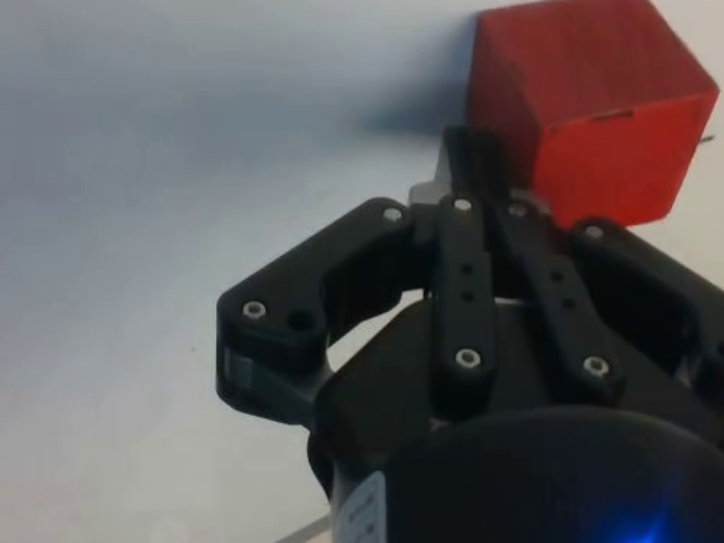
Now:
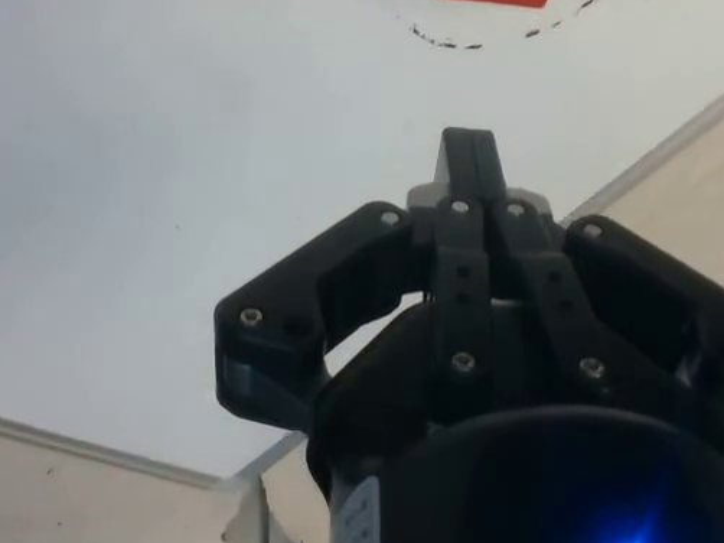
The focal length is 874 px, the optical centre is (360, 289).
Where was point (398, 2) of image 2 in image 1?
hidden
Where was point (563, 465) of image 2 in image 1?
on the gripper
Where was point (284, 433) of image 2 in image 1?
[276, 538]
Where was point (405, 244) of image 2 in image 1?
moved
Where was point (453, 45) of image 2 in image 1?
hidden
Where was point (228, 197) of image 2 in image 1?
hidden
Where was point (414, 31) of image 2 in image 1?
hidden
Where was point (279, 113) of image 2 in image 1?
hidden
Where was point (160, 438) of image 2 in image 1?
out of view
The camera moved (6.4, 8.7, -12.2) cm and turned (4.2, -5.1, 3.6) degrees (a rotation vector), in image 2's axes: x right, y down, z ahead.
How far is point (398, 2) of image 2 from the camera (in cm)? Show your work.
Match in image 1: hidden, so can't triangulate
Depth ≈ 40.7 cm
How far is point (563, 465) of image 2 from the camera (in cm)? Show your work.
Match in image 1: it moves with the camera, so can't triangulate
Depth ≈ 11.6 cm
